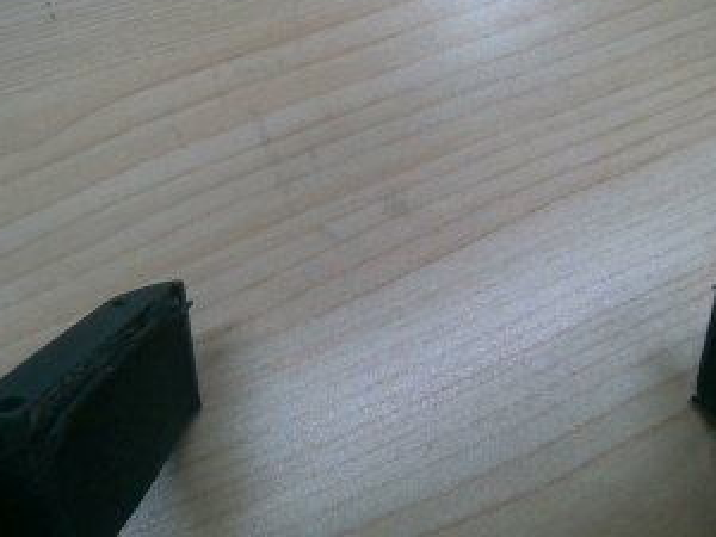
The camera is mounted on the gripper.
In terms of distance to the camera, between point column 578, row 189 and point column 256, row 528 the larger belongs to point column 578, row 189.
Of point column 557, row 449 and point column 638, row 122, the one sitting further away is point column 638, row 122.
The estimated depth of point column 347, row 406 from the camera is 0.097 meters.
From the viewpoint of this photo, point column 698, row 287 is 0.101 meters away.
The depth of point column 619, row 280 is 0.103 meters.
